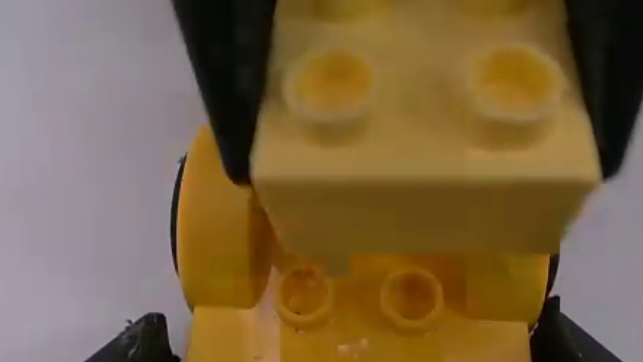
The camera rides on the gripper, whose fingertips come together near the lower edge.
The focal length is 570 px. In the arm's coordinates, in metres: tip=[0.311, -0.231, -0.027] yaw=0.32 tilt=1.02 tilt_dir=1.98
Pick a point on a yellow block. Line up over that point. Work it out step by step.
Yellow block: at (425, 129)
Going straight down, the gripper lands at: (342, 349)
Gap right in the picture ≈ 0.016 m
Gap up in the picture ≈ 0.010 m
Picture right, in the arm's axes = (cos(yaw), sin(yaw)) = (cos(0.32), sin(0.32)) = (0.949, 0.315)
Picture up, in the arm's axes = (-sin(yaw), cos(yaw)) = (-0.315, 0.949)
Move = gap right × picture right + gap up × picture up = 0.016 × (0.949, 0.315) + 0.010 × (-0.315, 0.949) = (0.012, 0.015) m
Target = tip + move = (0.311, -0.231) + (0.012, 0.015) = (0.323, -0.216) m
Length of the move = √(0.012² + 0.015²) = 0.019 m
Already lined up (within 0.02 m)? 0.019 < 0.02, so yes
